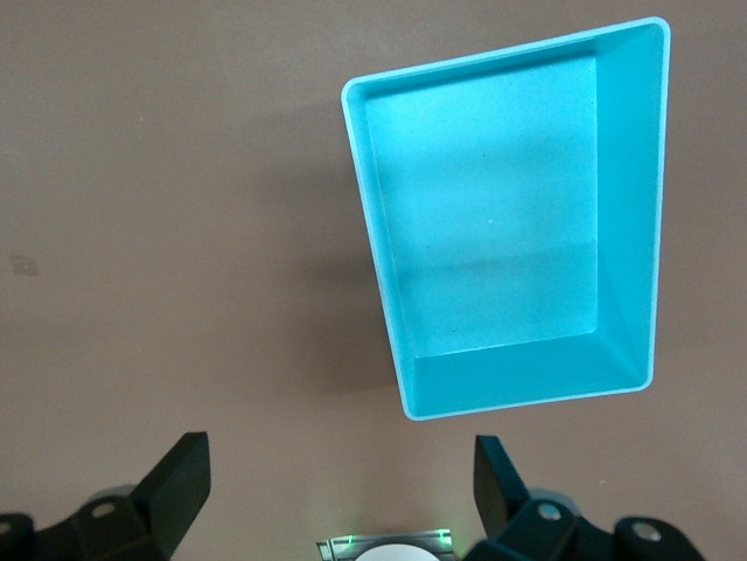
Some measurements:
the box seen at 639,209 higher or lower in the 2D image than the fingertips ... higher
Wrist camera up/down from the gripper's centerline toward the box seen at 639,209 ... up
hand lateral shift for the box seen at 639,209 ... 241 millimetres to the right
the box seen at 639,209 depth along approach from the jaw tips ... 235 millimetres
